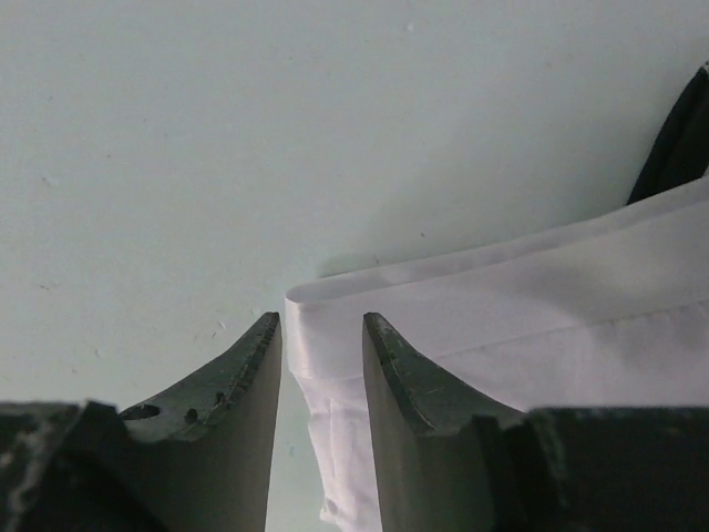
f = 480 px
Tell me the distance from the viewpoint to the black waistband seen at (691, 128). 175 mm
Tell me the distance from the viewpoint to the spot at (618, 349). 197 mm
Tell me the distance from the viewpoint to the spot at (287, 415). 189 mm
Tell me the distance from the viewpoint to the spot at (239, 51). 163 mm
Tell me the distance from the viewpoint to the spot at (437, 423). 66 mm
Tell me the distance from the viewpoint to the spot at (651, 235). 188 mm
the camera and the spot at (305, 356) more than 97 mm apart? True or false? True
